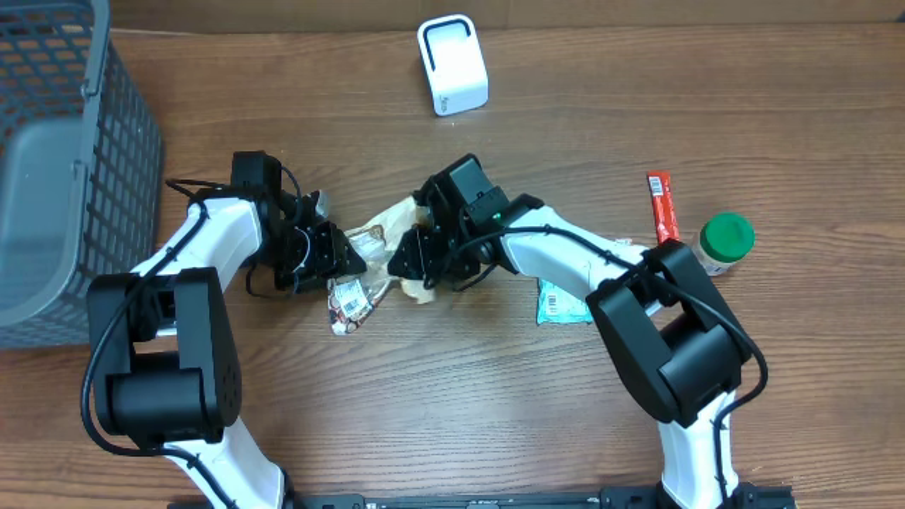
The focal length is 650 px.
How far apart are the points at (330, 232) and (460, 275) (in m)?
0.179
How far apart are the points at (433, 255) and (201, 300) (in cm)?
39.0
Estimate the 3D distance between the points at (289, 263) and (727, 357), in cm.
51.0
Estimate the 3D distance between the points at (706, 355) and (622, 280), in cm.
8.7
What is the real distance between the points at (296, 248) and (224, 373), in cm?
31.6
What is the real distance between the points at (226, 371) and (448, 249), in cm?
37.1
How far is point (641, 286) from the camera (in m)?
0.540
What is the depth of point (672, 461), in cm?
64.0
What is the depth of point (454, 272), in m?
0.850
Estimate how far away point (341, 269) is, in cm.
83.3
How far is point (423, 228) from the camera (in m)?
0.834
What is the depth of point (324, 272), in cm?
83.6
